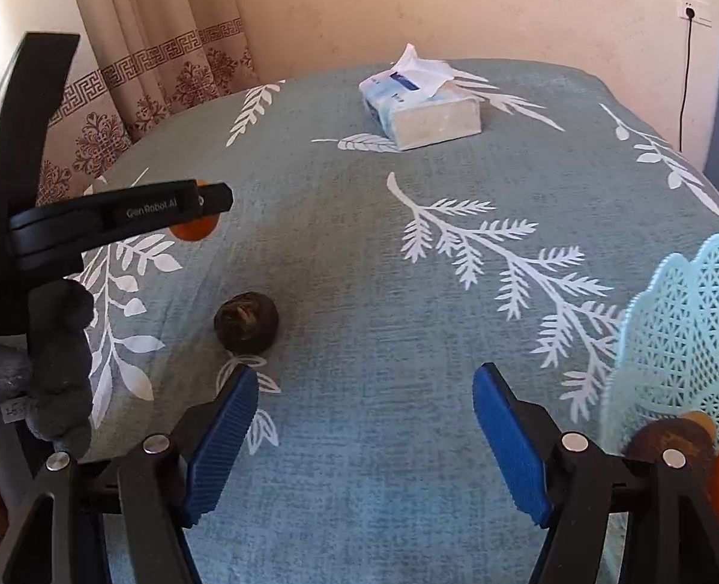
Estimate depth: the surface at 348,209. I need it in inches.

The depth is 11.3in.

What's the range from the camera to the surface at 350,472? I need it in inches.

Approximately 6.1in.

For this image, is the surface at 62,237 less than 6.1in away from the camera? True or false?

true

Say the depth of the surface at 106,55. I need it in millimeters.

The surface at 106,55 sits about 458mm away.

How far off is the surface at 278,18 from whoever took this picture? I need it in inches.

35.1in, roughly.

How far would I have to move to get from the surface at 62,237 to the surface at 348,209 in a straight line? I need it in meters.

Somewhere around 0.220m.

